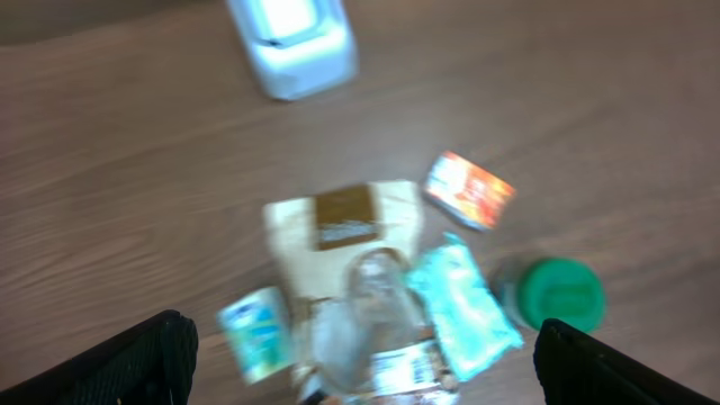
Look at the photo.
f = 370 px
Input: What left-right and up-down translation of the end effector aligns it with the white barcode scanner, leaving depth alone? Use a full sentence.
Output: The lateral and vertical move bringing the gripper in line with the white barcode scanner is 2.5 inches left and 2.6 inches up.
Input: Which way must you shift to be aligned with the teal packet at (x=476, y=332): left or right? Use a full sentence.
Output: The teal packet at (x=476, y=332) is positioned to the gripper's right.
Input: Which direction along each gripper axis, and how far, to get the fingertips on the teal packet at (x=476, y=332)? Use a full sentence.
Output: In the end effector's own frame, reaching the teal packet at (x=476, y=332) takes a move of 4.3 inches right, 7.5 inches down and 7.4 inches forward.
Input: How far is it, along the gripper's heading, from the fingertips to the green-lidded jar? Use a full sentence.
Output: Moving straight along its axis, the tool tip reaches the level of the green-lidded jar after 6.6 inches.
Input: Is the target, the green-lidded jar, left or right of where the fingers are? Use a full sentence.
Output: To line up with the green-lidded jar, the gripper must shift right.
